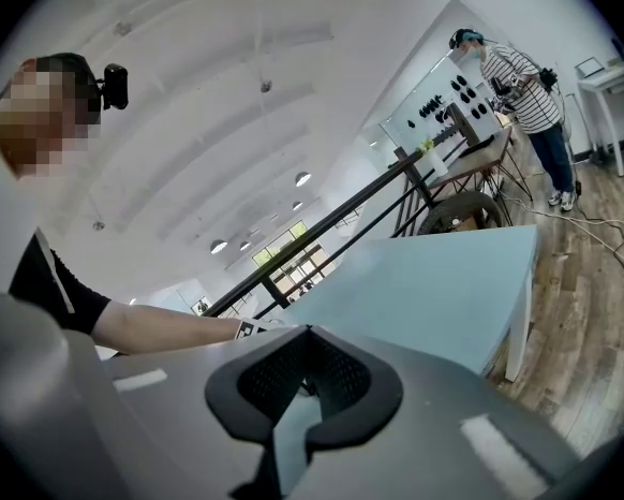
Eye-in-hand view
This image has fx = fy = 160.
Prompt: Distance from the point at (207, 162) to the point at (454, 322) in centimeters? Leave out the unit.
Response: 443

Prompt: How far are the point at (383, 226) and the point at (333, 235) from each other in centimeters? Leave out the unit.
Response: 584

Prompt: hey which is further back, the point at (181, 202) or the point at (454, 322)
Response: point at (181, 202)

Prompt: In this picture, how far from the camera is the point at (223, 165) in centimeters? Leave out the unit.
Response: 348

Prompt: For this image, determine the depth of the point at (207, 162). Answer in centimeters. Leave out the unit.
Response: 305

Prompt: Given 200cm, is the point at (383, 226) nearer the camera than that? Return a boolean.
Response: false

